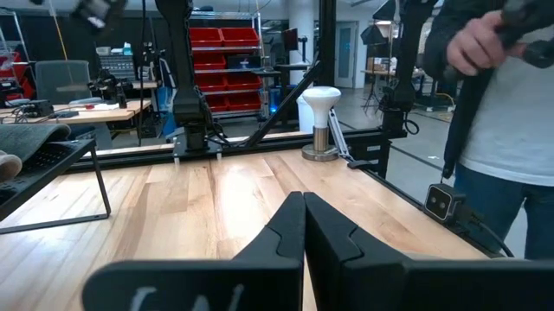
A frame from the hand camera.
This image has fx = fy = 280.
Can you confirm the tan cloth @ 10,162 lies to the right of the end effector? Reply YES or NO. NO
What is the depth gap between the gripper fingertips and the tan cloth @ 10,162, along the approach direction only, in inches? 5.2
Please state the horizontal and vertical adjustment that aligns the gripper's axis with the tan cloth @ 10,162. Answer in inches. 9.8 left, 1.3 down
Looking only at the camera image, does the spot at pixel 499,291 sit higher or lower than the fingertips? lower
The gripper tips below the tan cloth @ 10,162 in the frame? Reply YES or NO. YES
